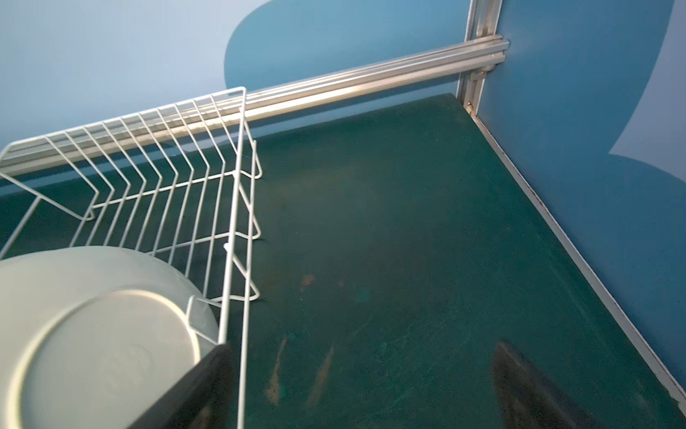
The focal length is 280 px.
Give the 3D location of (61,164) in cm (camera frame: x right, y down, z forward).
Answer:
(-46.7, -7.8, 47.8)

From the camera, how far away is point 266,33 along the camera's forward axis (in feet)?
1.320

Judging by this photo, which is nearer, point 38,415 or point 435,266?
point 38,415

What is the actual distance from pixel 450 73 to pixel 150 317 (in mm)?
477

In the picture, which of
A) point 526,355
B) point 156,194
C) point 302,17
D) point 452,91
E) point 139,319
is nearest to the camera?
point 139,319

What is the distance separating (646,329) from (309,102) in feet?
1.567

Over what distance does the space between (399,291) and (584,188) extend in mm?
246

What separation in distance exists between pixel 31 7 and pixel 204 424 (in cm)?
53.2

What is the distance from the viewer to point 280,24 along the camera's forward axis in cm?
39.5

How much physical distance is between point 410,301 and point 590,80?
29.6 cm

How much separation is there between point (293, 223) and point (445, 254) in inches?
7.98

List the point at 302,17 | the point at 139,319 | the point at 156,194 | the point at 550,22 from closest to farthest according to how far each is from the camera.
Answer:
the point at 139,319, the point at 550,22, the point at 302,17, the point at 156,194

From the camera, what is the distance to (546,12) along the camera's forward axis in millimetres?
309

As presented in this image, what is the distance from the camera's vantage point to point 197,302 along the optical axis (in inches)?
11.22

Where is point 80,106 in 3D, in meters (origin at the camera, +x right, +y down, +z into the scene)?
(-0.415, -0.160, 0.448)

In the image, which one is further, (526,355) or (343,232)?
(343,232)

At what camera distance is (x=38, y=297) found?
0.193 metres

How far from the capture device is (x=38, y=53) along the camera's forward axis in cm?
38.8

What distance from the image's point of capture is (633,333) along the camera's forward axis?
0.843ft

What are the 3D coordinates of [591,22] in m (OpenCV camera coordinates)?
(0.258, -0.185, 0.261)

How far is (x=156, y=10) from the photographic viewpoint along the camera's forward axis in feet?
1.201

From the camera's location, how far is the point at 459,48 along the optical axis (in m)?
0.414

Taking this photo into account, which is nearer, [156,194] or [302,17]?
[302,17]
